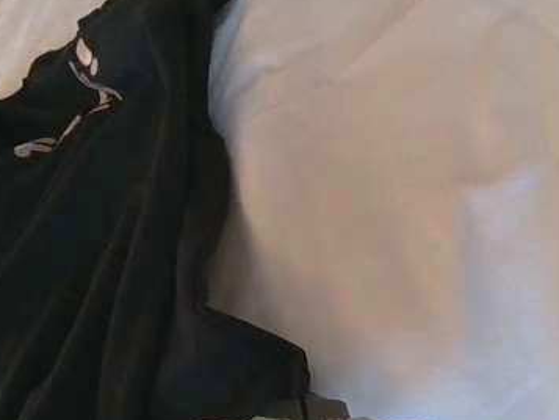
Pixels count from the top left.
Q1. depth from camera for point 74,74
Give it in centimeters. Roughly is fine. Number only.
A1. 56

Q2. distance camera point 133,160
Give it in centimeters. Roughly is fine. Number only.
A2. 40

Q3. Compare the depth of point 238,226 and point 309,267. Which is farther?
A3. point 238,226

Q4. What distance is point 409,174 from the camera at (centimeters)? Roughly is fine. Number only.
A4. 27

